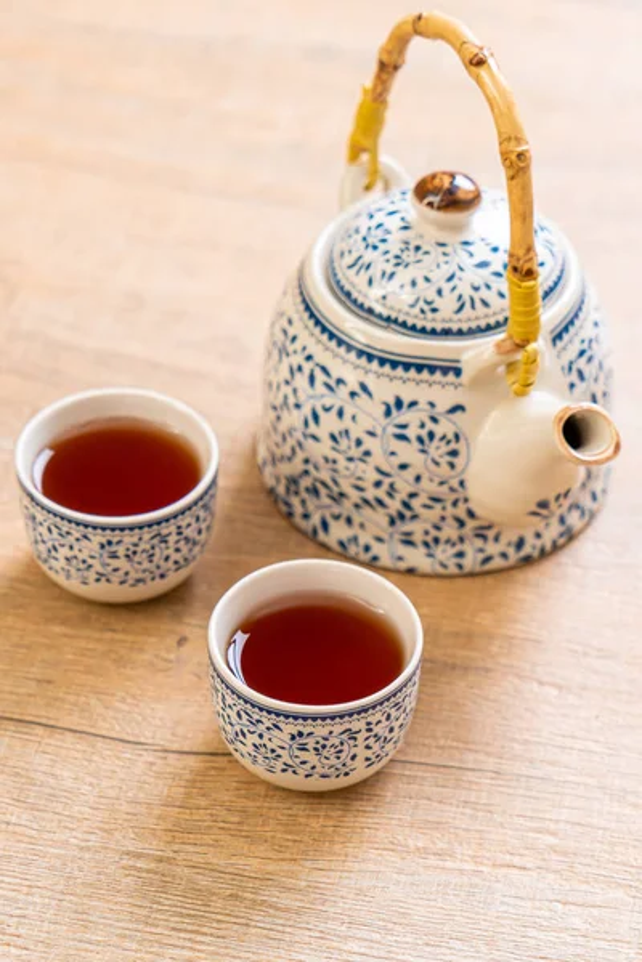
How distant is the small ceramic teacup at [313, 727] from the teapot lid at [437, 260] in inches?
7.8 in
Who's closer to the camera, the small ceramic teacup at [313, 727] or the spot at [336, 236]?
the small ceramic teacup at [313, 727]
What's the range from the camera to the teapot lid at [437, 260] in inches?
31.4 in
